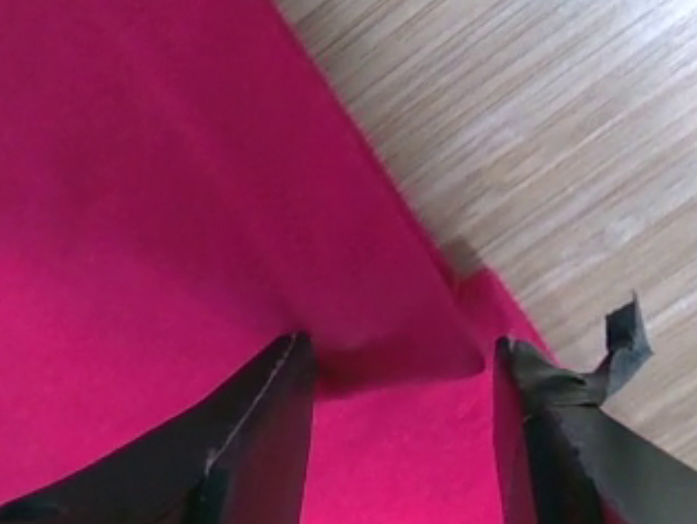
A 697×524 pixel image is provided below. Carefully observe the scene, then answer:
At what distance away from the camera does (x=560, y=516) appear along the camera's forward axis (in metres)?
0.08

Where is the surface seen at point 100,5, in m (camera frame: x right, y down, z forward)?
(-0.037, -0.039, 0.133)

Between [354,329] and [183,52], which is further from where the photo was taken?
[354,329]

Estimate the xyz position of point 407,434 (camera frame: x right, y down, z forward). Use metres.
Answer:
(0.012, 0.034, 0.174)

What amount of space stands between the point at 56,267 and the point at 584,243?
3.71 inches

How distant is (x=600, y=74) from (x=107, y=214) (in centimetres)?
8.6

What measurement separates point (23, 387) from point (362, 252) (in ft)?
0.23

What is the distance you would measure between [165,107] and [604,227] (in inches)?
3.16

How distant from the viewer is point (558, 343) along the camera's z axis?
0.557 feet

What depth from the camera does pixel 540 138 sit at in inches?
5.88

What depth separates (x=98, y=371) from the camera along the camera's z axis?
0.17m

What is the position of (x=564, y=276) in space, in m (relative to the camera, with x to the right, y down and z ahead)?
(0.041, 0.003, 0.162)

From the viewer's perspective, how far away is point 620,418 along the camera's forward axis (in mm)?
179

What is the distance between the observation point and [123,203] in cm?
14.8

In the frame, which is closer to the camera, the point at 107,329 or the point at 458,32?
the point at 458,32

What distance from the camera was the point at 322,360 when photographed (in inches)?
6.36

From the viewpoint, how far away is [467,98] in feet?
0.48

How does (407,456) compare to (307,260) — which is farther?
(407,456)

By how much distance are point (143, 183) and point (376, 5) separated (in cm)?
4.8

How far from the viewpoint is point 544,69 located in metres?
0.14

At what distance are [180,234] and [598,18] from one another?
79mm
